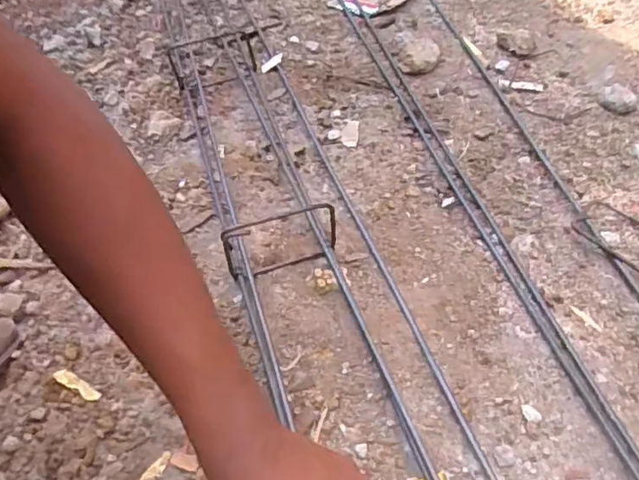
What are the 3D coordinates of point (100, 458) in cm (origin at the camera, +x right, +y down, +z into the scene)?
(-18.7, 18.8, 49.4)

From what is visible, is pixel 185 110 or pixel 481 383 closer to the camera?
pixel 481 383

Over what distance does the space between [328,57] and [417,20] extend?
6.90 inches

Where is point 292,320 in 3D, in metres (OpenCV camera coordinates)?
(-0.026, 0.079, 0.561)

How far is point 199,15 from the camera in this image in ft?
3.46

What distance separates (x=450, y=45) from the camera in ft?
2.93

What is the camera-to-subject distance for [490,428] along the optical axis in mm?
480

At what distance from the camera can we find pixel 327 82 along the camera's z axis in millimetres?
865

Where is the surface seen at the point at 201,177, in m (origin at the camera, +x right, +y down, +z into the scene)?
(-0.148, -0.078, 0.736)

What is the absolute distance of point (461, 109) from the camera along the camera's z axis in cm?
79.6

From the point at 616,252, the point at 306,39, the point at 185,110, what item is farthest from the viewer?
the point at 306,39

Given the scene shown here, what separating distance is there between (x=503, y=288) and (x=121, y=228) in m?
0.40

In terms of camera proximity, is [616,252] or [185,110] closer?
[616,252]

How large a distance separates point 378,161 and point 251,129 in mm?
194

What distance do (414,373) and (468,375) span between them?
49 mm

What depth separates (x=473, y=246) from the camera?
24.17 inches

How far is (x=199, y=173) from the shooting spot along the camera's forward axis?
745mm

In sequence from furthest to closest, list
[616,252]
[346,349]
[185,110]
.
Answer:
[185,110]
[616,252]
[346,349]

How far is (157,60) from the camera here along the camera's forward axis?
0.94 metres

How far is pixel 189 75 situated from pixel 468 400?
0.65 m

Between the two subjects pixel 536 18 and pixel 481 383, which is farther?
pixel 536 18

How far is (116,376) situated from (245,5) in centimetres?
74.4

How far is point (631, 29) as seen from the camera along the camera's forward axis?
89.1 centimetres
